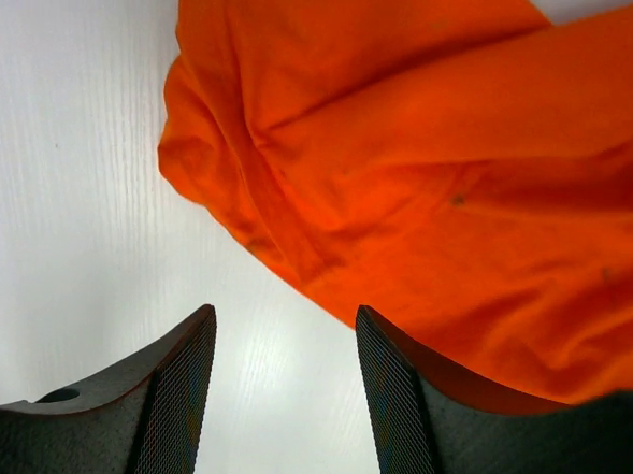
- Where is the orange cloth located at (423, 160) left-right relative to the gripper fingers, and how far? Round it.
- Maybe 3 inches right.
- Tell me whether the jaws would still fall short of the orange cloth once pushed 7 inches along their axis. Answer yes or no.
- No
